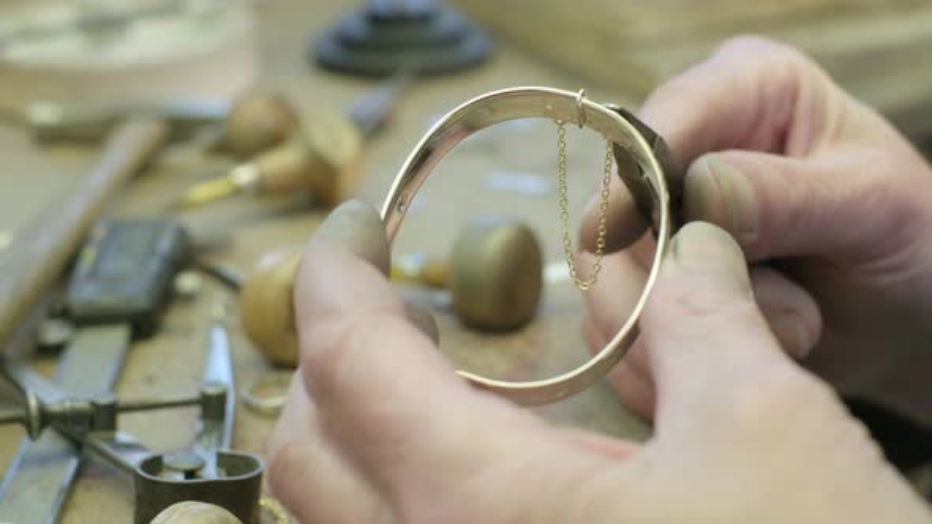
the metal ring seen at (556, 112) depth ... 0.336 metres.
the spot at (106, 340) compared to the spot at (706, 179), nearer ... The spot at (706, 179).
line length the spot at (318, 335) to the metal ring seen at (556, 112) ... 0.071 metres.
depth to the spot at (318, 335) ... 0.303 metres.
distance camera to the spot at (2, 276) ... 0.408 metres.
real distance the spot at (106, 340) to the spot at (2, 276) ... 0.032 metres.
